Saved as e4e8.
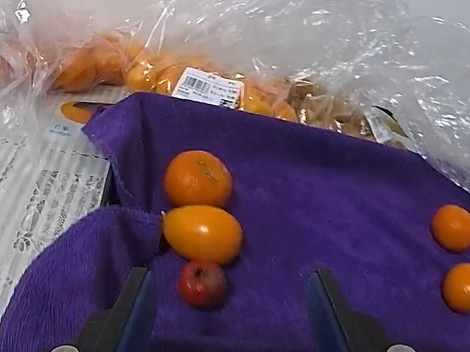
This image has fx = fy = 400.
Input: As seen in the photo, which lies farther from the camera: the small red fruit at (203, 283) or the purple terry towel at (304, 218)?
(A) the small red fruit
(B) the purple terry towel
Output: (B) the purple terry towel
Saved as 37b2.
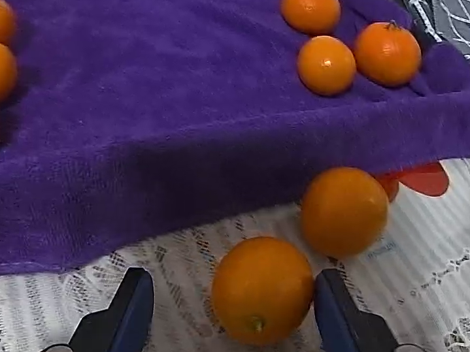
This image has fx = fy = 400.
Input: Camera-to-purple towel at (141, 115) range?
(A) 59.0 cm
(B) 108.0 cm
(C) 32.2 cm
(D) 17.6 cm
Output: (D) 17.6 cm
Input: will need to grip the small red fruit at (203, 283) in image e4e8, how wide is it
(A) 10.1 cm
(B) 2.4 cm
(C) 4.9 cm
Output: (B) 2.4 cm
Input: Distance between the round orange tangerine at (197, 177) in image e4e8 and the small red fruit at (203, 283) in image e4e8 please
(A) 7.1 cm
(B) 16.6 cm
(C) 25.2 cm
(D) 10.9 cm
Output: (A) 7.1 cm
